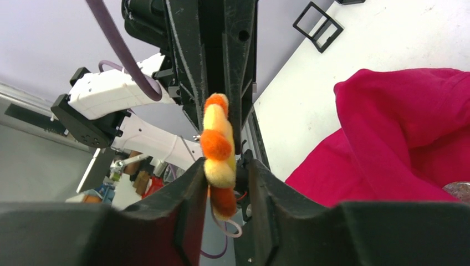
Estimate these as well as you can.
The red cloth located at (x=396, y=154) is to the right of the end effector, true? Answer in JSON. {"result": true}
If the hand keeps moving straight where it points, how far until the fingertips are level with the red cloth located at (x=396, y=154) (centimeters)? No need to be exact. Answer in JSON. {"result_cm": 6}
